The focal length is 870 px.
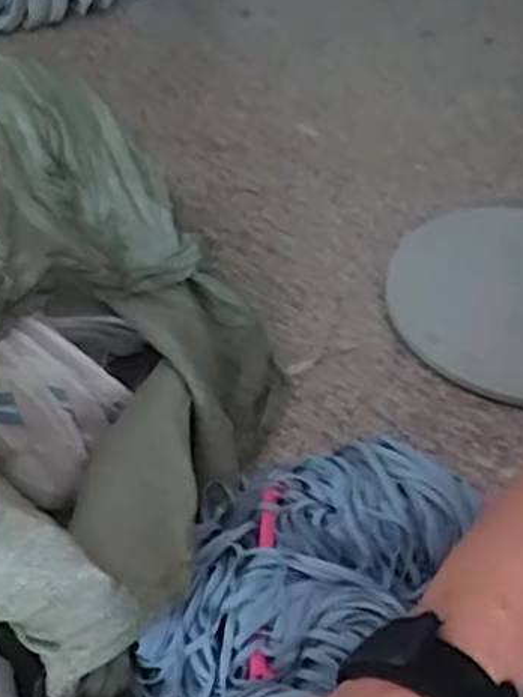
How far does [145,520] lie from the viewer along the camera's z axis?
0.751m

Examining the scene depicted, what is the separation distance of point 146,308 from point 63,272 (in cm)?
10.9

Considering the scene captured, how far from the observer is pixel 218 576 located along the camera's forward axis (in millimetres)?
804

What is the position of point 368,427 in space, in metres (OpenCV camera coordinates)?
(0.139, 0.103, 1.132)

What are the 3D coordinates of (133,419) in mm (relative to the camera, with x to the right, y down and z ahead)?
(-123, 68, 830)

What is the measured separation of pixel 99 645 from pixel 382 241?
0.936 meters

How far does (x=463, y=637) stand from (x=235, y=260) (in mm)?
1039

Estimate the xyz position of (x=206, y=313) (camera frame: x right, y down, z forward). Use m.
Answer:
(-0.067, -0.043, 1.066)

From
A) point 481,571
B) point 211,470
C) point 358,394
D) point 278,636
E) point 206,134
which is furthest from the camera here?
point 206,134

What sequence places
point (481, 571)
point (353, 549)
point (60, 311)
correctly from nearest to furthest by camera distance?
point (481, 571)
point (353, 549)
point (60, 311)

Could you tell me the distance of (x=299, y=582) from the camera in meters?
0.775

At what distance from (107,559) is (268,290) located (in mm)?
658

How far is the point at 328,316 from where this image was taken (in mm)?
1277

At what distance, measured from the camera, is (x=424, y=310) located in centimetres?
133.0

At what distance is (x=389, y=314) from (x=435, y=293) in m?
0.086

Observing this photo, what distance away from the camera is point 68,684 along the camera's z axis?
0.688m

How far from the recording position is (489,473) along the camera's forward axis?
1092 mm

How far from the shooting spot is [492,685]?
28.8cm

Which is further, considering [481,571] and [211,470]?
[211,470]

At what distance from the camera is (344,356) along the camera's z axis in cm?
121.7

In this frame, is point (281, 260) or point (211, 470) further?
point (281, 260)

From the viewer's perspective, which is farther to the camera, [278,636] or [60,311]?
[60,311]

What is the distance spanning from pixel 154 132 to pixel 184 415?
835mm
